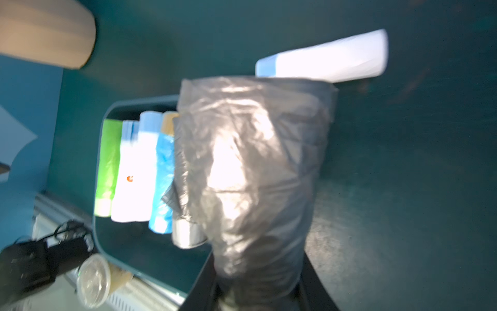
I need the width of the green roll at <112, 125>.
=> 3.4 cm.
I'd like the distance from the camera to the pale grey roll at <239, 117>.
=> 5.3 cm.
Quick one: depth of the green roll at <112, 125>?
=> 28.1 cm.
